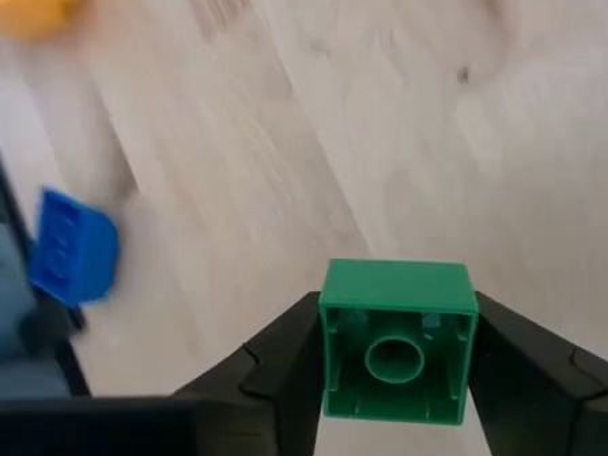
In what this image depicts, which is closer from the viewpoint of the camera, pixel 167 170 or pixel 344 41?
pixel 344 41

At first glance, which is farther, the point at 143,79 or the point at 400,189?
the point at 143,79

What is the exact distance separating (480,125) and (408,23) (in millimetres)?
42

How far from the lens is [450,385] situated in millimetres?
91

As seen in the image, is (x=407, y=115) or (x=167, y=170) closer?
(x=407, y=115)

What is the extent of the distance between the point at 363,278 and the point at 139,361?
17.3cm

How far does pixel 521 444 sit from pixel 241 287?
0.440ft

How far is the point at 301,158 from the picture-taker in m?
0.168

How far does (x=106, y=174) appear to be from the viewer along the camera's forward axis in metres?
0.226

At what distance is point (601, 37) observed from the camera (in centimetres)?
11.5

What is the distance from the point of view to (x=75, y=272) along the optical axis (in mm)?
209

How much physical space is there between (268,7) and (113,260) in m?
0.137

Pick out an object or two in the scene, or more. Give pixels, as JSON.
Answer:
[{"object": "green brick", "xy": [399, 343]}]

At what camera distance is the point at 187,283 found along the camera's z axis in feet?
0.669

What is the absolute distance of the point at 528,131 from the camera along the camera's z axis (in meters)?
0.126

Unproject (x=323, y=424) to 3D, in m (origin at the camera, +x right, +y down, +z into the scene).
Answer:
(0.008, 0.078, 0.172)

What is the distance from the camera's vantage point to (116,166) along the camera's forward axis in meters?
0.222

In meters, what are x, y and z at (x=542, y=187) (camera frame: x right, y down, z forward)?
(0.072, -0.012, 0.125)
